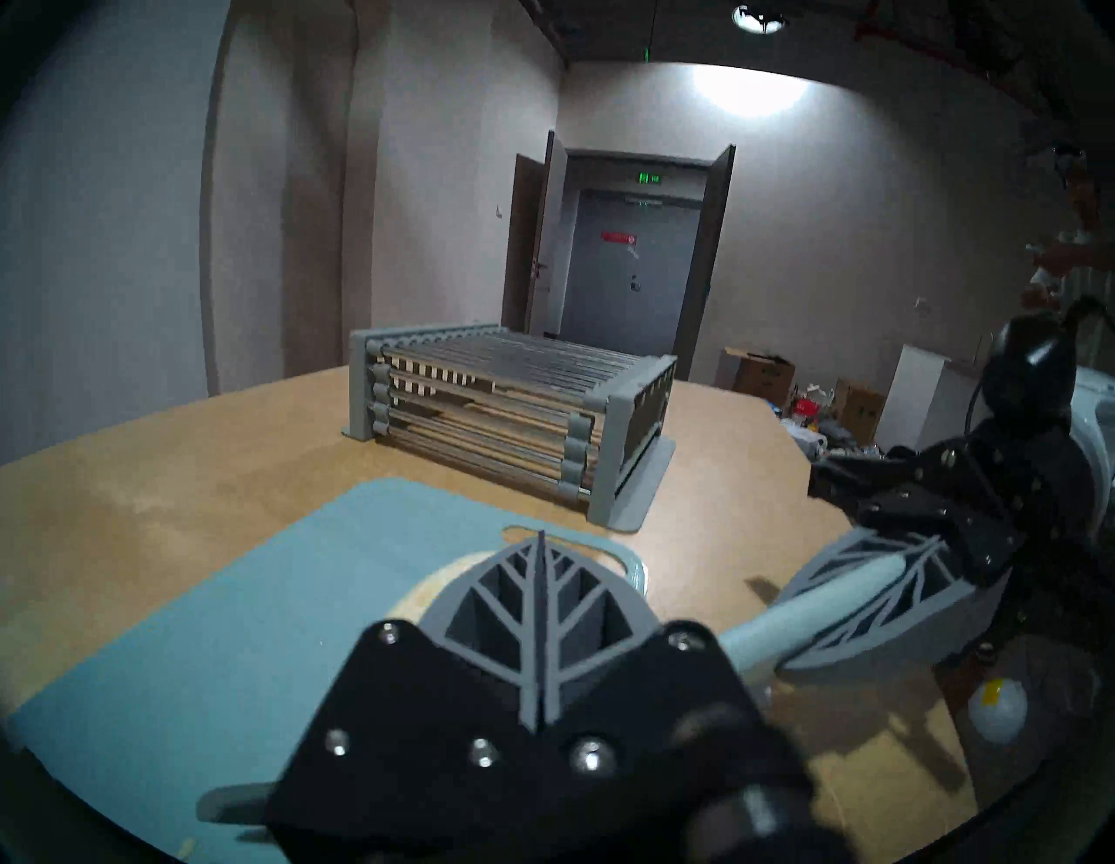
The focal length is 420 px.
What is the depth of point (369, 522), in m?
0.24
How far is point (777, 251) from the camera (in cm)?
352.4
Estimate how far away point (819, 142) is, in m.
3.14
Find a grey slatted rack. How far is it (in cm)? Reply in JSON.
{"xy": [563, 418], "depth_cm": 27.3}
